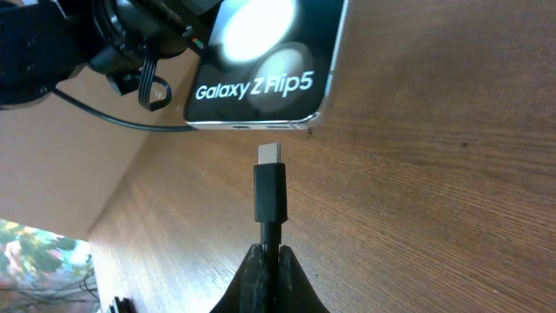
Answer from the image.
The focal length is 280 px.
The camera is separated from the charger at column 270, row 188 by 9 cm.
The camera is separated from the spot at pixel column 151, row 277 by 40 cm.
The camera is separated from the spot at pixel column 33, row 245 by 174 cm.
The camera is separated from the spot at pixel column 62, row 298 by 172 cm.
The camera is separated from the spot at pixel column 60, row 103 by 59 cm.
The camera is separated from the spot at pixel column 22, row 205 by 60 cm.
